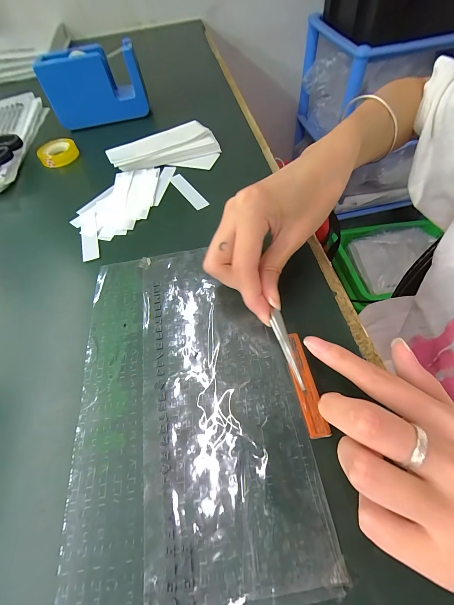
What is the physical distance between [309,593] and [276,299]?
0.496 ft

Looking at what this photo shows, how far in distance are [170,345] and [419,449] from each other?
0.157 m

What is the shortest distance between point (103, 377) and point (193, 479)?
0.304ft

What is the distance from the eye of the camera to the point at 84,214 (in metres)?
0.295

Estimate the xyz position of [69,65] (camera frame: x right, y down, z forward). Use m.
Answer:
(-0.204, -0.307, 0.356)

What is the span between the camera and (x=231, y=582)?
0.442 ft

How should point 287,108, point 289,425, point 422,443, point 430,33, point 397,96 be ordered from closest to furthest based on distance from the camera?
1. point 422,443
2. point 289,425
3. point 397,96
4. point 430,33
5. point 287,108

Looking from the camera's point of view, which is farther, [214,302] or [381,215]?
[381,215]

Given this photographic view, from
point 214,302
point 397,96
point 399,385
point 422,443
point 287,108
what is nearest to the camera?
point 422,443

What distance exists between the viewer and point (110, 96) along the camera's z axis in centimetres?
38.2

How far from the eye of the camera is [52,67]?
353mm

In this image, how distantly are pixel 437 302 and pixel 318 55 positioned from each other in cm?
75.3

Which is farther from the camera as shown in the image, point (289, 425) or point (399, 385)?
point (289, 425)

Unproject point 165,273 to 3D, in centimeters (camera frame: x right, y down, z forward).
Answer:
(-5.5, -2.6, 24.6)

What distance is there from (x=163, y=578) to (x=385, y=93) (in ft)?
1.375

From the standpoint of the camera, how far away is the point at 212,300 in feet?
0.737

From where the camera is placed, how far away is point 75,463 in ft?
0.555

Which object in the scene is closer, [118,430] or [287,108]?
[118,430]

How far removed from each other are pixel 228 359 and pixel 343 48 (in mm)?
775

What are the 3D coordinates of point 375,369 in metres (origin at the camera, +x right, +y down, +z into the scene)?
(0.084, 0.038, 0.156)

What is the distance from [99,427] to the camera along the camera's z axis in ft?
0.588

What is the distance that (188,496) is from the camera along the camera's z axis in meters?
0.155

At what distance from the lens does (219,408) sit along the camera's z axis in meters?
0.180
